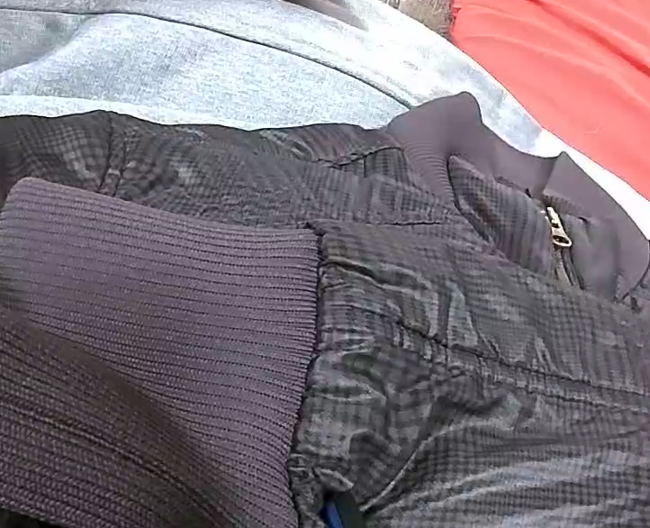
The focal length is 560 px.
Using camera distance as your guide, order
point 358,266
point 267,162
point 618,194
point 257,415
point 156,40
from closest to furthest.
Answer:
point 257,415
point 358,266
point 267,162
point 156,40
point 618,194

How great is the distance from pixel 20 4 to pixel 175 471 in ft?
1.06

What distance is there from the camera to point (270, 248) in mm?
140

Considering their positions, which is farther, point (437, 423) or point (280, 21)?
point (280, 21)

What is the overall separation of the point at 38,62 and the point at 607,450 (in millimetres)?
339

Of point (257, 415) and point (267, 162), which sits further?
point (267, 162)

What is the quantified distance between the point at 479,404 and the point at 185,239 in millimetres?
88

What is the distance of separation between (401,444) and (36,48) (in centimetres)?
30.4

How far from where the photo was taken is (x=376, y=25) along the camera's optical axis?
1.295 feet

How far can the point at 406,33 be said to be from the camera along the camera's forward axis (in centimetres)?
41.1

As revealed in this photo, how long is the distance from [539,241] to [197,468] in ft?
0.70

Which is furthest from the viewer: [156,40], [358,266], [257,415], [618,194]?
[618,194]

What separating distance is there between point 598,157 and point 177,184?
0.50 meters

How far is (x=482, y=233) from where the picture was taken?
25.7 cm

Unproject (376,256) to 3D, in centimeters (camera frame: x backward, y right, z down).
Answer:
(-15.2, 1.4, -0.2)

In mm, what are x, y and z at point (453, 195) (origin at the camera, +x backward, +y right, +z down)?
(-269, 64, -35)

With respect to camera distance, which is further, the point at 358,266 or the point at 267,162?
the point at 267,162

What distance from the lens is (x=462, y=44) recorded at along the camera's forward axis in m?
0.57

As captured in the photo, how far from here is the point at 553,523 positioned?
0.13 metres

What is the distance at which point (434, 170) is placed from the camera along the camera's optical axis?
0.28 metres

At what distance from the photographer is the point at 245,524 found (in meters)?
0.10

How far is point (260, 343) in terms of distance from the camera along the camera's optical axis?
125 mm

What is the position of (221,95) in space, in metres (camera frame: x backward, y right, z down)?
(-0.308, -0.056, -0.099)
